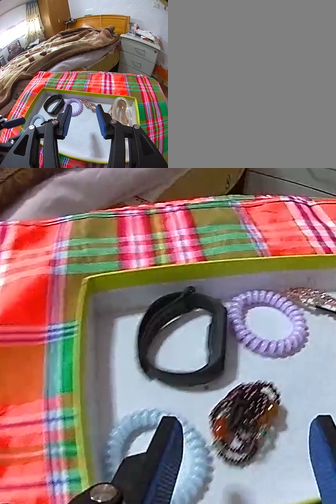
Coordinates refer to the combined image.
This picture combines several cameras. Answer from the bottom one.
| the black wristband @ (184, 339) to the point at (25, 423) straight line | 11 centimetres |
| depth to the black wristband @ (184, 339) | 22 centimetres |
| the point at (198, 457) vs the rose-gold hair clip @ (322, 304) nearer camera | the point at (198, 457) |
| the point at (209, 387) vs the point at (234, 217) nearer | the point at (209, 387) |
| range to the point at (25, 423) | 19 centimetres |
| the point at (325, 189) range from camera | 78 centimetres |
